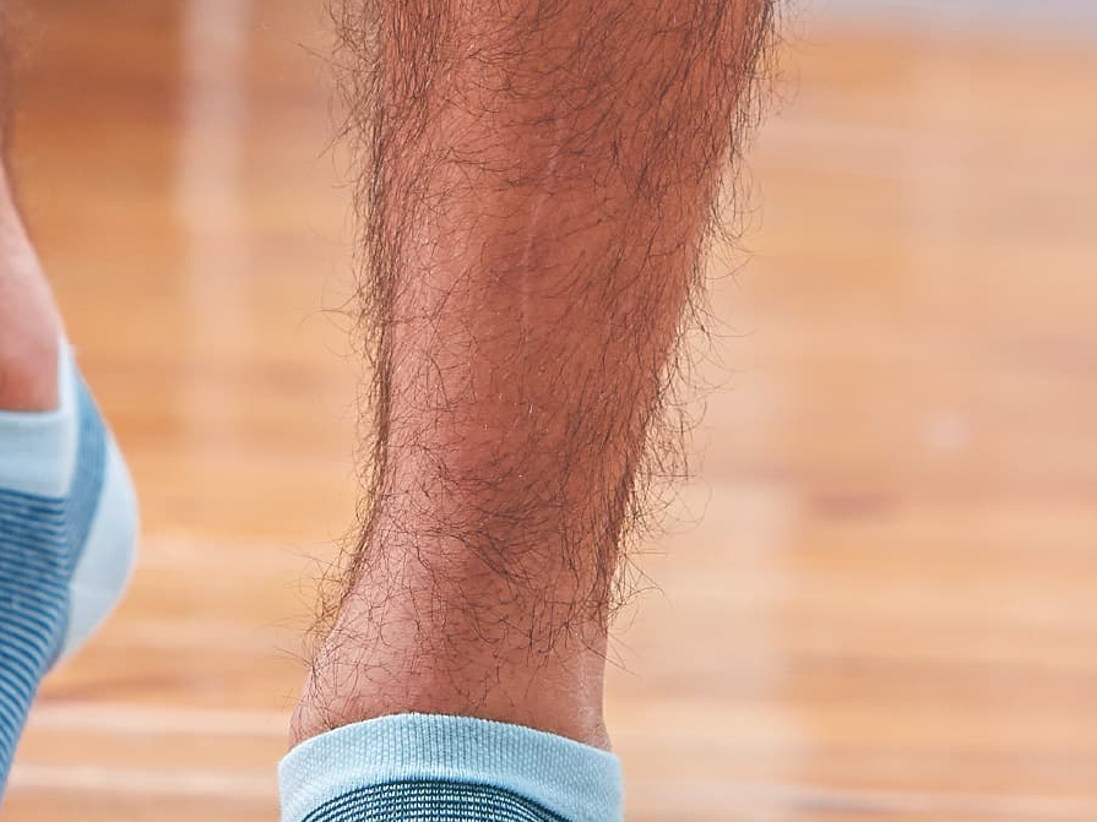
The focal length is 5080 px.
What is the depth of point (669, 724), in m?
1.443
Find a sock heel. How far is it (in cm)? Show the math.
Location: (102, 555)
Edge pixels: (61, 665), (115, 441)
Apparent span = √((115 − 61)² + (665 − 441)²) = 230 px
Real span ≈ 5.8 cm
Depth = focal length × real span ÷ apparent span = 5080 × 5.8 ÷ 230 = 128.1 cm
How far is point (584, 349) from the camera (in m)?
1.050
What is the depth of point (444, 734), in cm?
105.9
